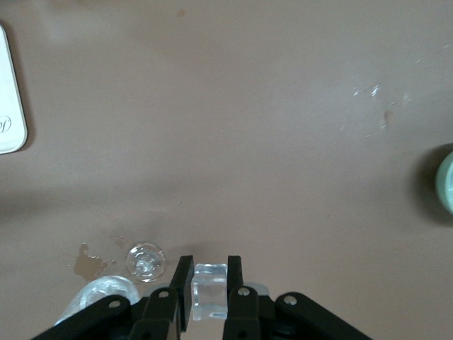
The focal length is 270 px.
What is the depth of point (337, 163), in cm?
44.1
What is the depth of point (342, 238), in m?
0.451
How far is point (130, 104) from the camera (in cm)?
44.8
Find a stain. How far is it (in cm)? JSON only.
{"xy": [88, 267], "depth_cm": 47.8}
